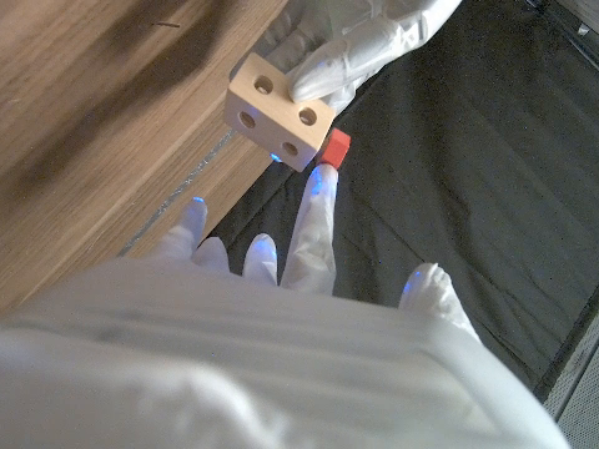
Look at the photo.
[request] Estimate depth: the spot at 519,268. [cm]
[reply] About 72.1 cm
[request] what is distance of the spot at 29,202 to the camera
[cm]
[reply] About 20.1 cm
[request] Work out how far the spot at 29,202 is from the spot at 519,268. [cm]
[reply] About 91.8 cm
